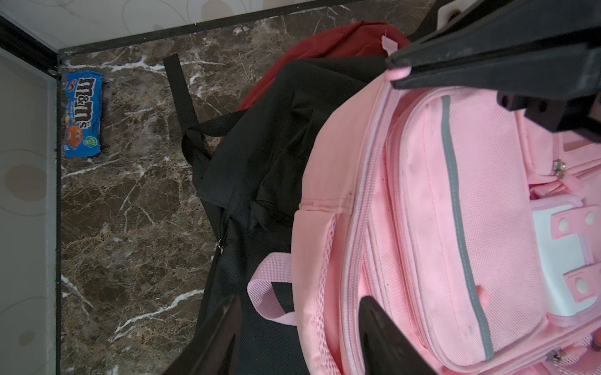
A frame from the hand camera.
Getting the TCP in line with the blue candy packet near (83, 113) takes 337 mm to the left and 36 mm up.
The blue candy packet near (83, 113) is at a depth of 328 mm.
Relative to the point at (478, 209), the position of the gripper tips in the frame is lower.
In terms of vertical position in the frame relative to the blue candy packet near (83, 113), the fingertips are further down.
